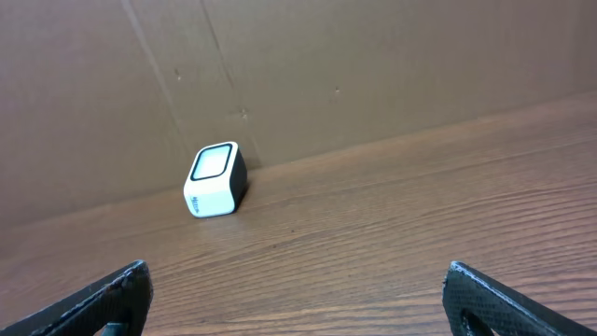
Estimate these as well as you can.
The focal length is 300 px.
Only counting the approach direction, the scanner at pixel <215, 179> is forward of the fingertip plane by 38.4 centimeters.
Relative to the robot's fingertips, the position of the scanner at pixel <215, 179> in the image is higher.
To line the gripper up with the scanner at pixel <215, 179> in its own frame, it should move 13.9 centimeters to the left and 16.2 centimeters down.
